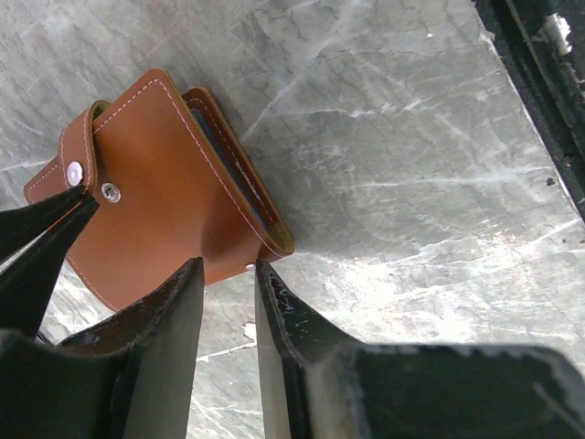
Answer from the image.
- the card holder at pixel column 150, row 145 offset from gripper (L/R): Left 2.8 centimeters.
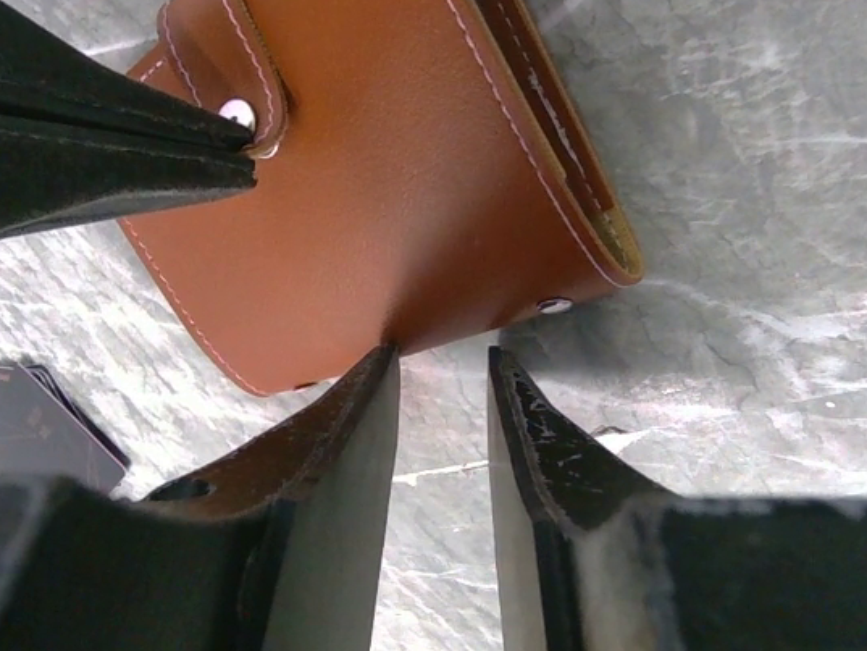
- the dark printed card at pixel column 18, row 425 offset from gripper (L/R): Left 16.7 centimeters.
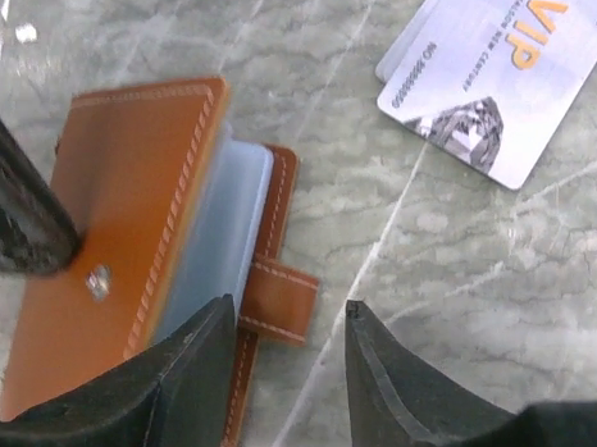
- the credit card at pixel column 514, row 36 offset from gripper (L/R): Right 7.3 centimeters.
